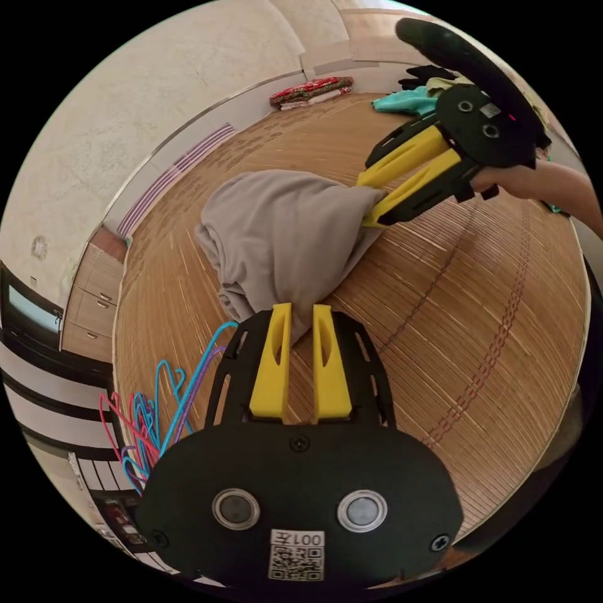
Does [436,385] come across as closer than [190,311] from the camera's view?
Yes

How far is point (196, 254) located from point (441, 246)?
16.92 inches

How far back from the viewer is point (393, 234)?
7.36 inches

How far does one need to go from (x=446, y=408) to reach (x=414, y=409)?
0.031 m

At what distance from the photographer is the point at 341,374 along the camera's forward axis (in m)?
0.075

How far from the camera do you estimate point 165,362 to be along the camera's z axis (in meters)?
0.240

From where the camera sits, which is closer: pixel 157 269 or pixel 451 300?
pixel 451 300

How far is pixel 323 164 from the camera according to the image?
12.06 inches

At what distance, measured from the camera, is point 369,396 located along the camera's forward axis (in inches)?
2.57

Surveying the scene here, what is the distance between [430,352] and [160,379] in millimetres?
403

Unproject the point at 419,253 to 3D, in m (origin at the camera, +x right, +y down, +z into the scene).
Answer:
(0.126, -0.058, 0.167)

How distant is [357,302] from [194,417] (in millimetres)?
265

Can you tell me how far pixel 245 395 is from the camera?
0.065m

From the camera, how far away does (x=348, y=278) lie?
18.7 cm

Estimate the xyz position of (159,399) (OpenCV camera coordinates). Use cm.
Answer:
(-26.2, 16.9, 22.6)

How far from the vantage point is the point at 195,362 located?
0.736ft

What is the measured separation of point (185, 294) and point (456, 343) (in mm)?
410

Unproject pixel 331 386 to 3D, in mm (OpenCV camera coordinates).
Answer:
(11, 34, 70)

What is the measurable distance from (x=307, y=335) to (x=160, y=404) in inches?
11.90

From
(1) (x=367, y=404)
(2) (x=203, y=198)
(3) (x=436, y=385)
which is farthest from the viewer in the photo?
(2) (x=203, y=198)

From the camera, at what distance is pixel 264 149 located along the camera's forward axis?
0.490 m

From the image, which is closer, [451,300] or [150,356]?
[451,300]

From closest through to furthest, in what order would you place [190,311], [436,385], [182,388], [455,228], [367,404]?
[367,404] → [436,385] → [455,228] → [182,388] → [190,311]
